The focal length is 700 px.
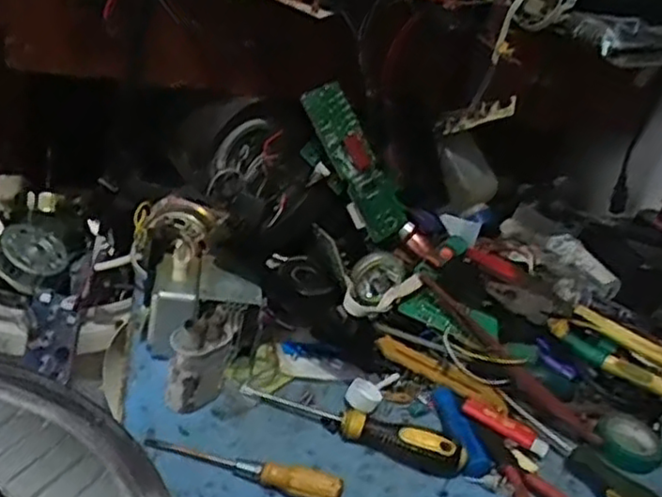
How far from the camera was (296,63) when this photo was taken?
2.566 feet

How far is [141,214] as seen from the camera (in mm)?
710

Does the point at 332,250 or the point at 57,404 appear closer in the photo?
the point at 57,404

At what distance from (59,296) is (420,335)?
40.9cm

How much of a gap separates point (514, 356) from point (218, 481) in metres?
0.324

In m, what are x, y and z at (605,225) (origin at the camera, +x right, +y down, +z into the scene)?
(0.354, -0.030, 0.913)

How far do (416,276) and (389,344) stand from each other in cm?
7.7

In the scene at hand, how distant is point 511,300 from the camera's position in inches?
30.89

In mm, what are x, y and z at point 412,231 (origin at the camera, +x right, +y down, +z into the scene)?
(92, -19, 795)

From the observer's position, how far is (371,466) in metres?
0.586

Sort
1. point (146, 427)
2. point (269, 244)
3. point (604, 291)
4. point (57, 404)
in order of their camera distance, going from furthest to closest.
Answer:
point (604, 291) > point (269, 244) > point (146, 427) > point (57, 404)

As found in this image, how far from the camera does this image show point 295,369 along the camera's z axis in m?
0.659

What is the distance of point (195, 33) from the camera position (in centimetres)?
78.9

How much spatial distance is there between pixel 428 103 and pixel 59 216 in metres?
0.492

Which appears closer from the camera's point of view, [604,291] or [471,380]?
[471,380]

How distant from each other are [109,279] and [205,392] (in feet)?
1.138

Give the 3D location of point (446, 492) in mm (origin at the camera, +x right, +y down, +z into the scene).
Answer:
(95, 201, 578)

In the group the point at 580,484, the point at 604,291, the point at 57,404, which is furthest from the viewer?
the point at 604,291

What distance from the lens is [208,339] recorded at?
56.6 centimetres

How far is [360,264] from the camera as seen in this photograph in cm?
72.1

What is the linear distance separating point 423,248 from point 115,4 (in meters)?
0.411

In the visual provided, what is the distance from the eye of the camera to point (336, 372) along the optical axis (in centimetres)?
66.9
